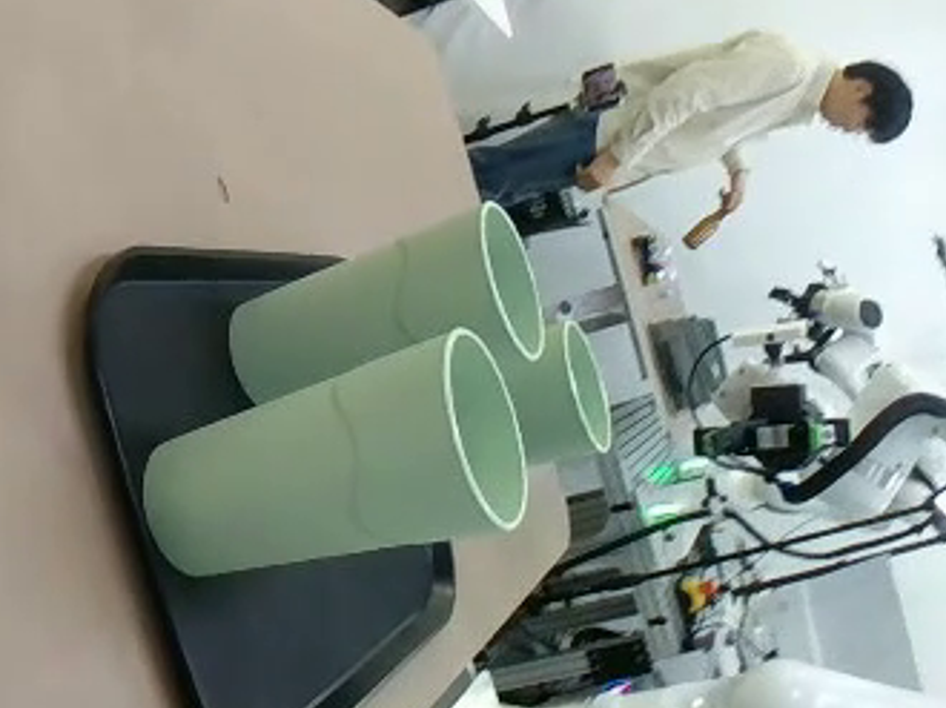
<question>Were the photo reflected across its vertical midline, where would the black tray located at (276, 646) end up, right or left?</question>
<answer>right</answer>
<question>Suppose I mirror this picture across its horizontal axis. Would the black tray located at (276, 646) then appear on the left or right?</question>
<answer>left</answer>
